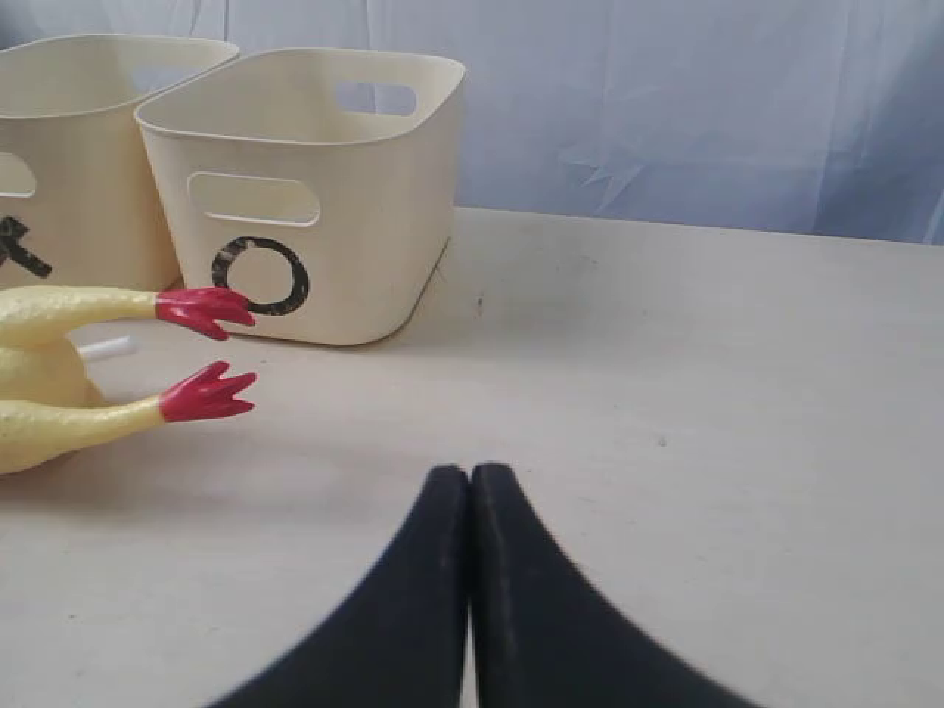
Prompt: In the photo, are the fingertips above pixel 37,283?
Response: no

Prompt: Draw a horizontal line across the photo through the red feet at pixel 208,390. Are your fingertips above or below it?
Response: below

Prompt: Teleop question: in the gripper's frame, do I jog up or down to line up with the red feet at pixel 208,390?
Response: down

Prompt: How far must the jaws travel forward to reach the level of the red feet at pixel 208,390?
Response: about 7.9 inches

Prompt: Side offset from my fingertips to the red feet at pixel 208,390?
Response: left 4.6 inches

